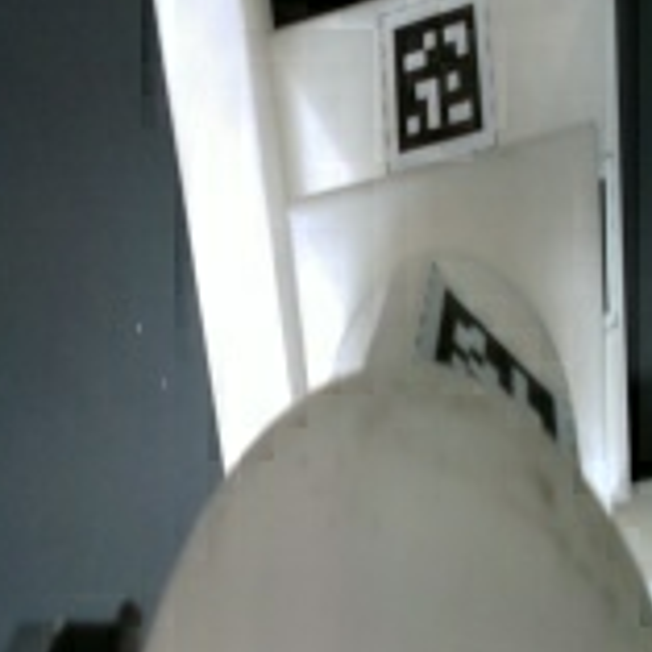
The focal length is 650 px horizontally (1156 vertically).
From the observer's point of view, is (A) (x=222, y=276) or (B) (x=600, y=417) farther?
(A) (x=222, y=276)

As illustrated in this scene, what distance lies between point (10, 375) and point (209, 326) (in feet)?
0.285

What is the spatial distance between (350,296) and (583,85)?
0.235ft

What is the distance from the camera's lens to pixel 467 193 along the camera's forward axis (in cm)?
11.7

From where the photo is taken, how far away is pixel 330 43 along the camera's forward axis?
16.9 centimetres

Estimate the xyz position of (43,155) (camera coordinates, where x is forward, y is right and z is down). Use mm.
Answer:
(197, -83, -28)

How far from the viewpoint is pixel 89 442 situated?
214 mm

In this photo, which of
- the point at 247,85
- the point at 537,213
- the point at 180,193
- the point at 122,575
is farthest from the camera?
the point at 122,575

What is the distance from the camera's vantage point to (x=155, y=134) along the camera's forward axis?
19.1 cm

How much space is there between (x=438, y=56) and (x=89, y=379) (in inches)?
4.83

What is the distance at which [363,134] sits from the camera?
16.3 cm

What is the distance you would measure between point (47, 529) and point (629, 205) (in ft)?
0.621

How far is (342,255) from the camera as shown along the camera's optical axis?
4.86 inches

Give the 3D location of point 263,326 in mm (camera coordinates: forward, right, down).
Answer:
(163, -15, 0)

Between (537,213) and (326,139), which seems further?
(326,139)

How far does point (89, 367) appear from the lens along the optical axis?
0.685ft

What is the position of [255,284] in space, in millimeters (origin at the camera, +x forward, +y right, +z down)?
(162, -17, -6)

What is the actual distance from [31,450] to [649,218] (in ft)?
0.631

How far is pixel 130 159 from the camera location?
0.636 ft

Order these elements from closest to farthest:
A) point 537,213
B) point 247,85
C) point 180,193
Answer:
point 537,213 < point 247,85 < point 180,193

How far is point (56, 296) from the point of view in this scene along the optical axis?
206 millimetres

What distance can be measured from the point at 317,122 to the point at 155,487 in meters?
0.091

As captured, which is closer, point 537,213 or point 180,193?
point 537,213
